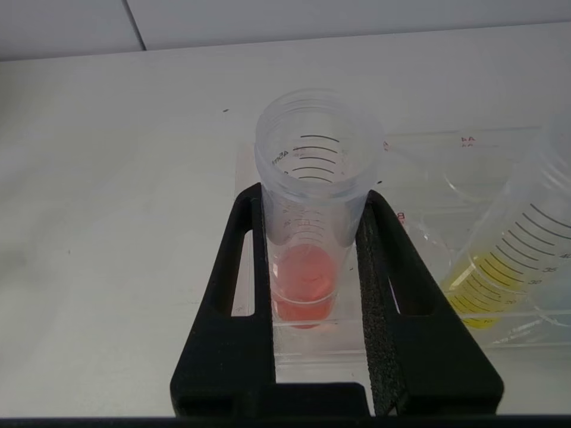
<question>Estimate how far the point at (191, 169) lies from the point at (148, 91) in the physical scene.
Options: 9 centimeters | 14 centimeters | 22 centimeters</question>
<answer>9 centimeters</answer>
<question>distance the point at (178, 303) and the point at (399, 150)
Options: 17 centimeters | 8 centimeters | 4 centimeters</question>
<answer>17 centimeters</answer>
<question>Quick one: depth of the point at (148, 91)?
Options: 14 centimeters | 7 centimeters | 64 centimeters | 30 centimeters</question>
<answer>30 centimeters</answer>
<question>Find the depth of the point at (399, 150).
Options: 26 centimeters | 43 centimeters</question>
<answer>26 centimeters</answer>
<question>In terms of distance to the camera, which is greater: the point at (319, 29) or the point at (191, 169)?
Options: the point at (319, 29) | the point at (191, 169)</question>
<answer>the point at (319, 29)</answer>
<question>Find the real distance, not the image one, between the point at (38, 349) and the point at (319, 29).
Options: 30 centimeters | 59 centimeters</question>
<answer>30 centimeters</answer>
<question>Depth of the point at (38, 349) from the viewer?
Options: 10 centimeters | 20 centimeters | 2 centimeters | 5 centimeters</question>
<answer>20 centimeters</answer>
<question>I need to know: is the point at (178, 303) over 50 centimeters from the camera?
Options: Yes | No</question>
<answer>No</answer>
